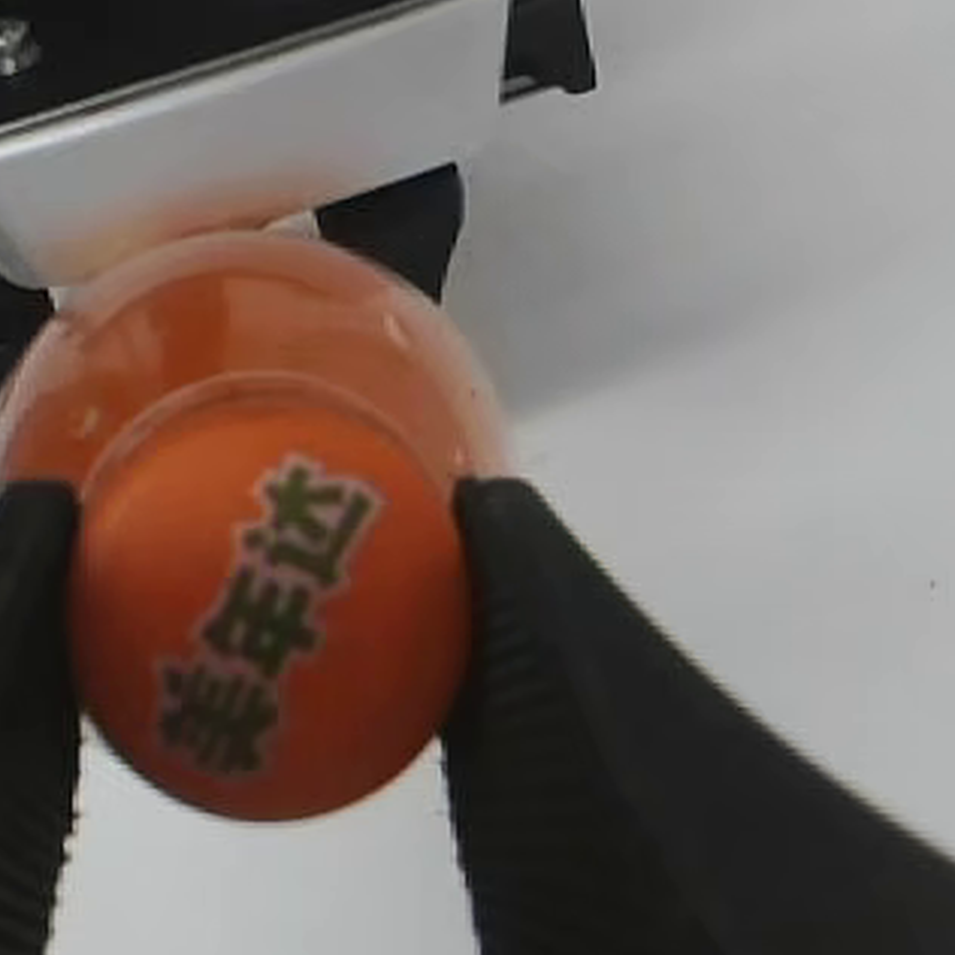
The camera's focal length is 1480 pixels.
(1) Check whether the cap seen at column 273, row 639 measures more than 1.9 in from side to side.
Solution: No.
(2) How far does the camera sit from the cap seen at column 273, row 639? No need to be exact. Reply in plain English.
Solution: The estimated depth of the cap seen at column 273, row 639 from the camera is 10 cm.
